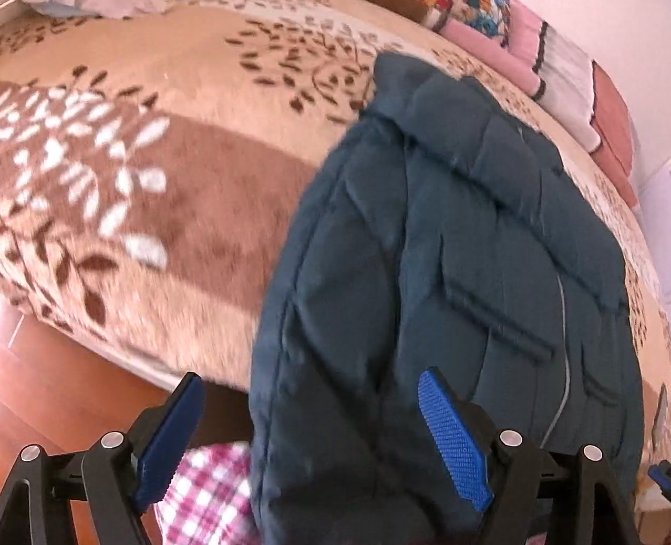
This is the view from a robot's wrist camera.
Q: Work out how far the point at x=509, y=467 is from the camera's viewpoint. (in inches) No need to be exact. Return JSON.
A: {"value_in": 2}
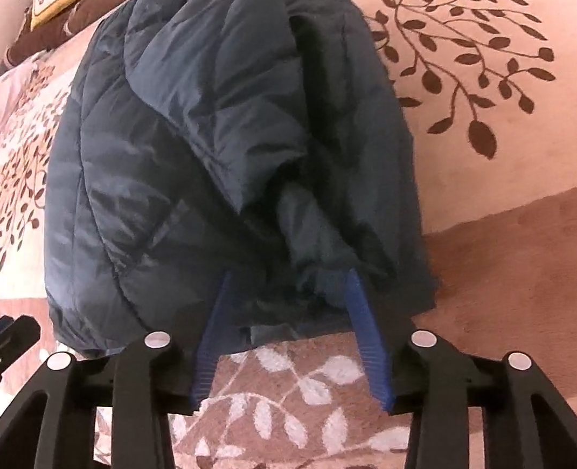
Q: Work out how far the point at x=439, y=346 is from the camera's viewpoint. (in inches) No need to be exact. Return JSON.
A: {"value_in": 3}
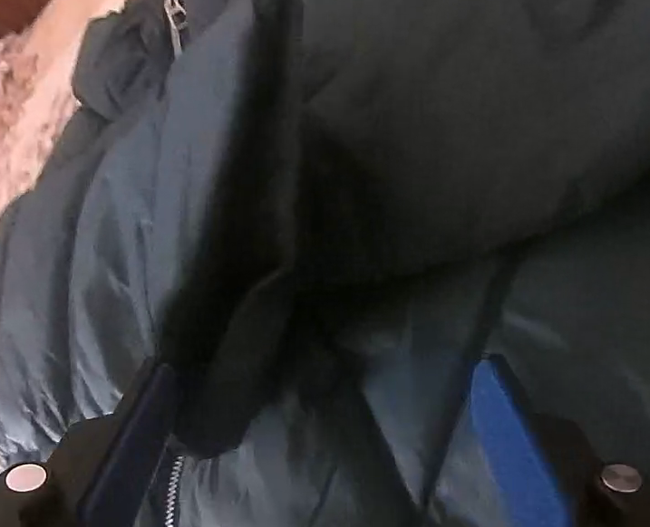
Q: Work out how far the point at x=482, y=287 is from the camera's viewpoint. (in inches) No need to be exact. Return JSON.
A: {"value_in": 6}
